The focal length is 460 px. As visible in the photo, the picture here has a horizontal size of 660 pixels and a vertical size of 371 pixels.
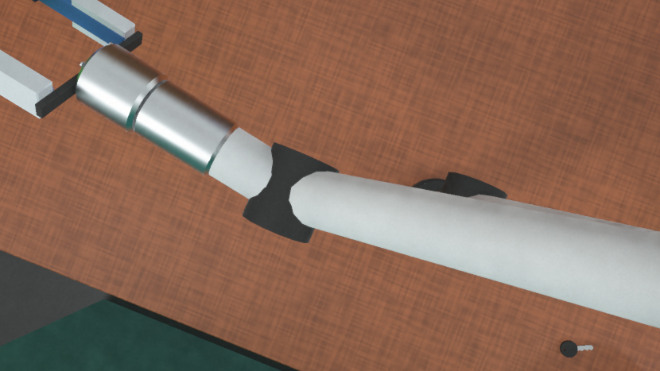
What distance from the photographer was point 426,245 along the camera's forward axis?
31.5 cm

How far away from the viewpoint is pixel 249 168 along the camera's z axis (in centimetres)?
39.1

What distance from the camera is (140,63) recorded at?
1.285 feet

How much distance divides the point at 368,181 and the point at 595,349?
20.28 inches

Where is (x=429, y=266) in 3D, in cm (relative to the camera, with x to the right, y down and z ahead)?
(14.3, 11.6, 66.7)

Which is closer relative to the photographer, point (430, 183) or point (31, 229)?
point (430, 183)

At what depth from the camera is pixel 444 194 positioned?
330mm

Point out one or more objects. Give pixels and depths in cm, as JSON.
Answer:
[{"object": "key", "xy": [572, 348], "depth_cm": 65.8}]

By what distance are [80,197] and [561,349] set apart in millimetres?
725

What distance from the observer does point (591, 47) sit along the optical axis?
0.669 meters

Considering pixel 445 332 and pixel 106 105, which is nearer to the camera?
pixel 106 105

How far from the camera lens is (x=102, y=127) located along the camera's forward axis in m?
0.677

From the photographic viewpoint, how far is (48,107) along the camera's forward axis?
1.202ft

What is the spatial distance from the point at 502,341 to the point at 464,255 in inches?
17.14

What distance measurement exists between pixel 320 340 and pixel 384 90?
0.373 m

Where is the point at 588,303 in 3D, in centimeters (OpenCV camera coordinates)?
(14.6, 6.7, 26.4)

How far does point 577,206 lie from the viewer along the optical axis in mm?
665
